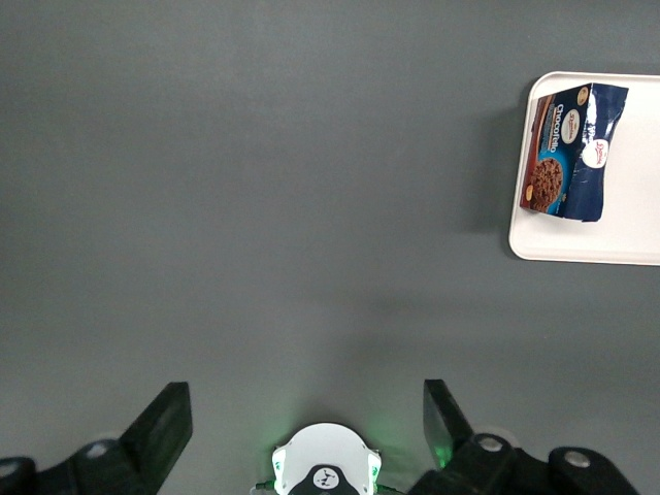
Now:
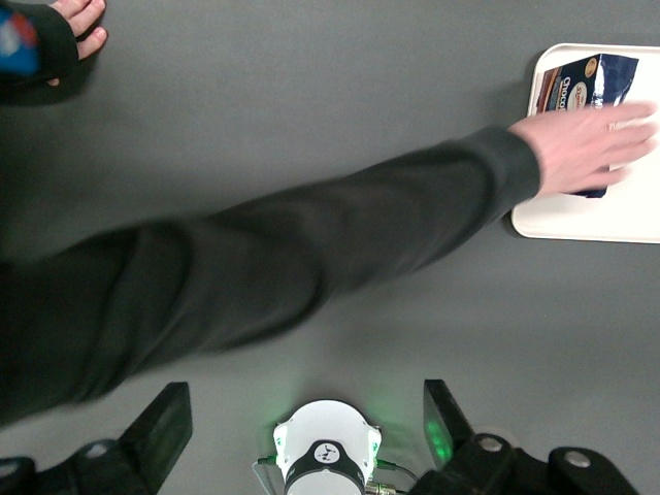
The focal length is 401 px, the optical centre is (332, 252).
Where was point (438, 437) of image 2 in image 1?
on the gripper
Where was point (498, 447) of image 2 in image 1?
on the gripper
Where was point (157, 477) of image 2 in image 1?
on the gripper
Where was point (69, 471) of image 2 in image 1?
on the gripper
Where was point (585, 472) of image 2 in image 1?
on the gripper
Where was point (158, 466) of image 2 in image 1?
on the gripper
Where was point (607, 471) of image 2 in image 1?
on the gripper
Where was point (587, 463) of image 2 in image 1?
on the gripper
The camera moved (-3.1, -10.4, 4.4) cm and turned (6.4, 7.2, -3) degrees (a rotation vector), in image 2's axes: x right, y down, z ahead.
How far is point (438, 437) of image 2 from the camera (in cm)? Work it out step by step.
In image 1: it moves with the camera, so can't triangulate
Depth by eye ~ 12.3 cm
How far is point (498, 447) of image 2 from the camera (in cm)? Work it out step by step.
In image 1: it moves with the camera, so can't triangulate
Depth by eye ~ 10.0 cm
